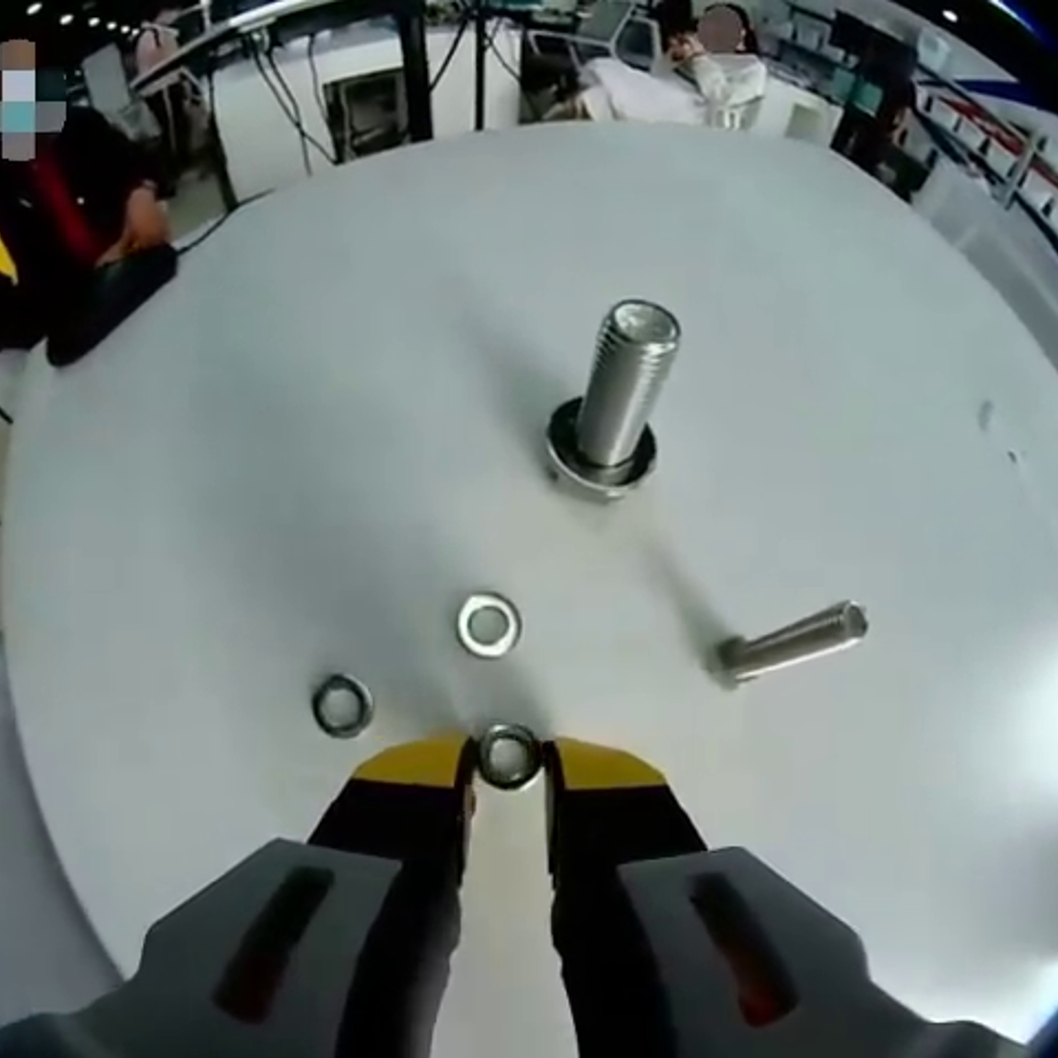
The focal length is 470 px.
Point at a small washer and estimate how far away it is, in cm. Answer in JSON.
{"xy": [483, 600], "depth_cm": 13.9}
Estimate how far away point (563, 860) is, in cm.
6.7
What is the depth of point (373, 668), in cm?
13.1
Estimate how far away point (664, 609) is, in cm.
13.8
